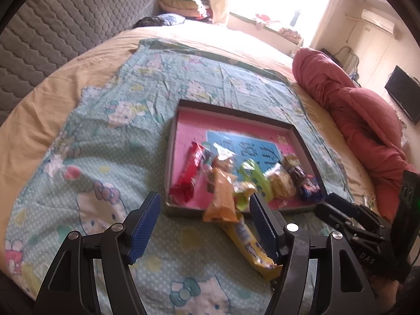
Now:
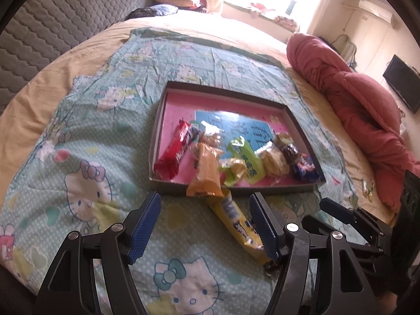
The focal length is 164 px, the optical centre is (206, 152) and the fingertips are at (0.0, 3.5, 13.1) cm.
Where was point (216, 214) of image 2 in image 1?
[229, 236]
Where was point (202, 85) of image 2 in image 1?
[213, 105]
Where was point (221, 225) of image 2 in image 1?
[233, 246]
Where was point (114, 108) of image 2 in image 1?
[126, 126]
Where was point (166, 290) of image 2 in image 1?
[181, 306]
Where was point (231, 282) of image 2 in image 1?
[241, 297]
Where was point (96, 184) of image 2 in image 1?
[111, 206]
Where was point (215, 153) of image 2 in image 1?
[230, 179]
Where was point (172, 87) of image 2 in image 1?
[184, 105]
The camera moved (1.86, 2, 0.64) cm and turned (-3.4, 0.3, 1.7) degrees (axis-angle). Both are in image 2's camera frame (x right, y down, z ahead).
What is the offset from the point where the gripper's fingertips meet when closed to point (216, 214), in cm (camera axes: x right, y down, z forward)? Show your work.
In image 1: (229, 236)
Lens distortion: too large to triangulate
Estimated depth ~ 18.9 cm
Right of the camera ~ 1.1 cm
Down from the camera ~ 7.5 cm
From the fingertips = (right, down, depth) - fingertips = (1.1, 7.5, 18.9) - (0.0, 3.5, 13.1) = (1.1, 4.0, 5.8) cm
Between the fingers? no
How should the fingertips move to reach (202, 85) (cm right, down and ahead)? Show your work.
In image 1: (213, 105)
Lens distortion: small
With the camera's turn undone = (213, 105) rotated by (3.4, -0.3, -1.7) degrees = (211, 94)
Disparity in x = 211 - 202 = 9 px, too small to triangulate
Estimated depth ~ 32.5 cm
Right of the camera ~ -0.8 cm
Down from the camera ~ -13.9 cm
From the fingertips = (right, down, depth) - fingertips = (-0.8, -13.9, 32.5) - (0.0, 3.5, 13.1) = (-0.8, -17.4, 19.4) cm
Between the fingers? no
